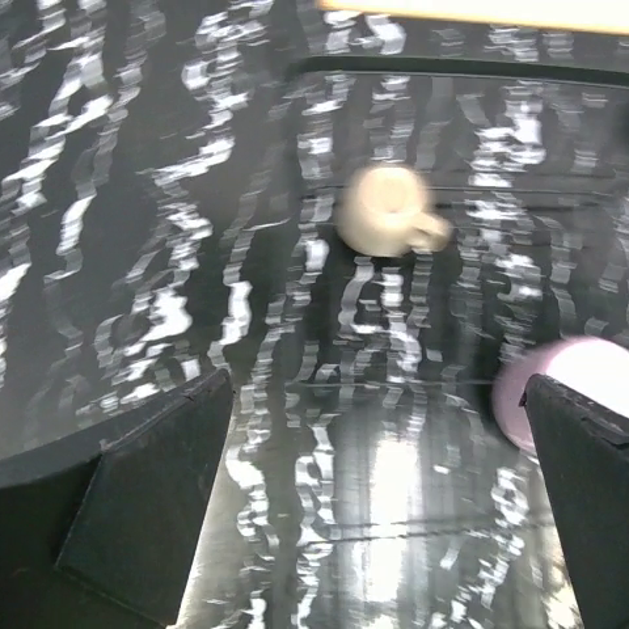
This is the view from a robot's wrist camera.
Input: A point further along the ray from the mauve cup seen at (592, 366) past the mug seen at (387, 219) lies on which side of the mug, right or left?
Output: left
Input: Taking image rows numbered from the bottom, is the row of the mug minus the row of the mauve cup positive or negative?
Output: positive
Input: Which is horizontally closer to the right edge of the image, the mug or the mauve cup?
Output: the mauve cup
